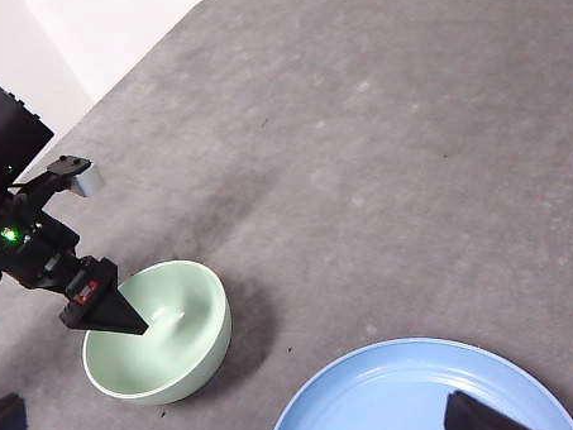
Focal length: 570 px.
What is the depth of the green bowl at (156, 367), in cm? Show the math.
True size ≈ 13.4 cm
Edge pixels: (119, 397), (208, 270)
Size in pixels = √((208 - 119)² + (397 - 270)²) = 155 px
Distance from the camera = focal length × true size / size in pixels = 570 × 13.4 / 155 = 49.3 cm
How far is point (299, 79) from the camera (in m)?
0.72
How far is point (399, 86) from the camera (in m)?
0.64
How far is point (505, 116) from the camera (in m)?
0.55
